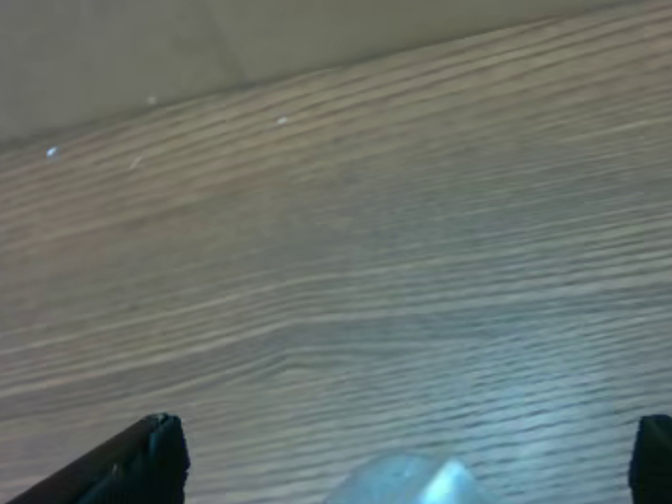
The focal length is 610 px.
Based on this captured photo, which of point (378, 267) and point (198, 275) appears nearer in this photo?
point (378, 267)

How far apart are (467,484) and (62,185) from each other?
0.895 feet

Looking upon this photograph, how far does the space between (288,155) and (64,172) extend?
5.33 inches

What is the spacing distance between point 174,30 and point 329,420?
0.207 meters

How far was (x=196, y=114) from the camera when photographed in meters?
0.357

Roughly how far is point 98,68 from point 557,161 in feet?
0.799

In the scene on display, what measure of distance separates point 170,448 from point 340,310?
0.183 meters

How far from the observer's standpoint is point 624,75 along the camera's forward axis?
295 millimetres

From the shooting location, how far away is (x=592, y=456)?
0.222m

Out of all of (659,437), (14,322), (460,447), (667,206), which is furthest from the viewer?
(14,322)

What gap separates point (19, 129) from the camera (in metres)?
0.367

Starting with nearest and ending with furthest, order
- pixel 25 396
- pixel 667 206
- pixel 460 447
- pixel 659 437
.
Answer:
1. pixel 659 437
2. pixel 460 447
3. pixel 667 206
4. pixel 25 396

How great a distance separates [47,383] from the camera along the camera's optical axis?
0.300 metres

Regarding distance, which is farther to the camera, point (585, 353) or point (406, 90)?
point (406, 90)

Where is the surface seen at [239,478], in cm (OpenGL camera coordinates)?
(-3.8, -9.2, -25.5)

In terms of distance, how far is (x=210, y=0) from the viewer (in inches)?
11.72

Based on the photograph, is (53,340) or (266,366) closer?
(266,366)

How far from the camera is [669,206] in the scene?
25.8cm

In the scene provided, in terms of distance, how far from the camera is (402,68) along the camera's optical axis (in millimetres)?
334

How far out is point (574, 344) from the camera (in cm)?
24.2

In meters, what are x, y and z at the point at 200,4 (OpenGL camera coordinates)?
(-0.066, 0.121, -0.300)

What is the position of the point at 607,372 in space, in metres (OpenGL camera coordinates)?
(0.109, -0.048, -0.234)

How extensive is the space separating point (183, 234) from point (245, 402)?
9.8 cm
